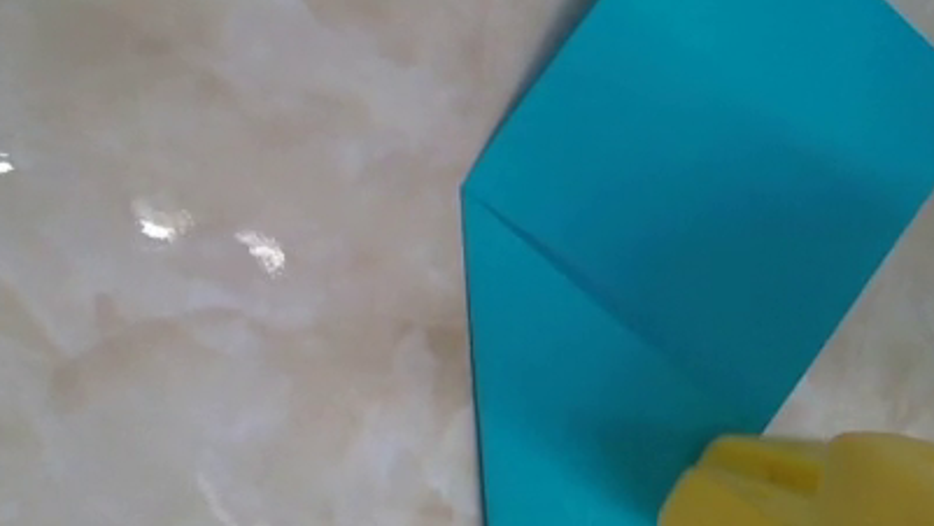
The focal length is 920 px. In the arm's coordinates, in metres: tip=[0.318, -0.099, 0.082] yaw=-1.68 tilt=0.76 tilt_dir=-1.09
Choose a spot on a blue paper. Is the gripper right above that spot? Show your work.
Blue paper: at (720, 154)
Spot straight below the gripper: (107, 323)
Error right in the image ≈ 0.130 m
Error up in the image ≈ 0.022 m
Image right, in the arm's axes = (cos(yaw), sin(yaw)) = (cos(-1.68), sin(-1.68)) = (-0.109, -0.994)
Image up, in the arm's axes = (-sin(yaw), cos(yaw)) = (0.994, -0.109)
Move = error right × image right + error up × image up = 0.130 × (-0.109, -0.994) + 0.022 × (0.994, -0.109) = (0.008, -0.132) m
New position = tip + move = (0.318, -0.099) + (0.008, -0.132) = (0.326, -0.231) m
Distance to move = √(0.008² + (-0.132)²) = 0.132 m
Lined up (within 0.02 m)? 0.132 ≥ 0.02, so no
